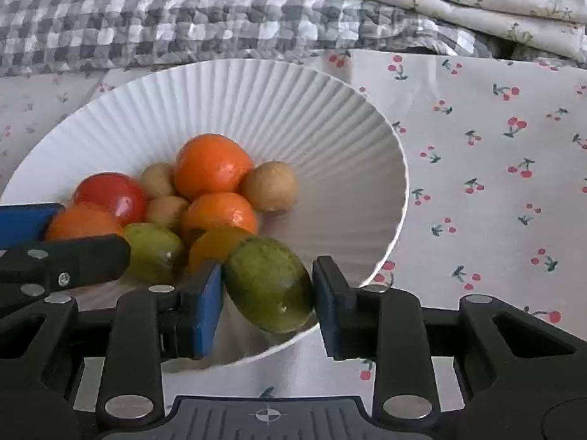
<question>how wide the green fruit at (267, 281) is? [mm] Roughly is fine. Answer in JSON.</question>
<answer>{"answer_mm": 30}</answer>
<question>What distance separates the white ribbed bowl from the camera? [mm] Roughly is fine. Answer in JSON.</question>
<answer>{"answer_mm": 279}</answer>
